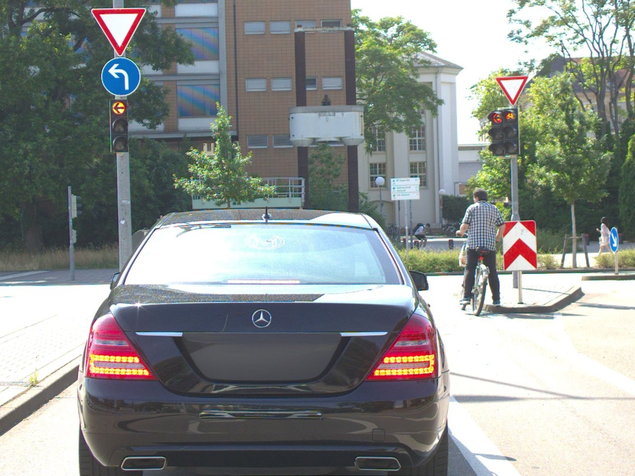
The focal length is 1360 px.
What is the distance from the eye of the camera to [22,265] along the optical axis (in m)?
58.1

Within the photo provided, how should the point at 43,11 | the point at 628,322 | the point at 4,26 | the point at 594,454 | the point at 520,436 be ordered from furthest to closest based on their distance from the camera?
the point at 43,11
the point at 4,26
the point at 628,322
the point at 520,436
the point at 594,454

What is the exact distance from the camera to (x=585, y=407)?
10.8 meters

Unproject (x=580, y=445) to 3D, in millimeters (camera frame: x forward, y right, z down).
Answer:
(9024, 1744, 1366)

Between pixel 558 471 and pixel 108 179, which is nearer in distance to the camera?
pixel 558 471

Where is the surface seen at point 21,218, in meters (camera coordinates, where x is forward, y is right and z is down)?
(70.84, -15.45, -1.00)

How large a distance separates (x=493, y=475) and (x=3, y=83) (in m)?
52.8

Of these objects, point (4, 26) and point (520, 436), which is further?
point (4, 26)

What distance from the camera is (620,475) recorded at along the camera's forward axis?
7936 millimetres

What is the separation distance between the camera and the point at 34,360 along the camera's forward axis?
12874 millimetres

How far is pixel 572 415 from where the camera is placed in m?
10.4

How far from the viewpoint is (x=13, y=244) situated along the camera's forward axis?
231 feet

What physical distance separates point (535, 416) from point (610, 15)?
235ft

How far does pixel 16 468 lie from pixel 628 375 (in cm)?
680

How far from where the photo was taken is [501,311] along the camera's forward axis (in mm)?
20616

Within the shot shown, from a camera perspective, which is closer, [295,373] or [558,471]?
[295,373]

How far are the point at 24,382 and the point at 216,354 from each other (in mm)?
5536

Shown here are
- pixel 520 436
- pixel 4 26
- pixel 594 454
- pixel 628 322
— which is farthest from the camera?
pixel 4 26

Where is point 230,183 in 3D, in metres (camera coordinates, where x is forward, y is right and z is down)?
(49.44, -3.18, -1.98)

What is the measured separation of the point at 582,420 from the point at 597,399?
41.6 inches

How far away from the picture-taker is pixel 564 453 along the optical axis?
864cm

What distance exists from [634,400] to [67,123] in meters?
51.0

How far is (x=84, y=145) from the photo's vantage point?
59.6 metres
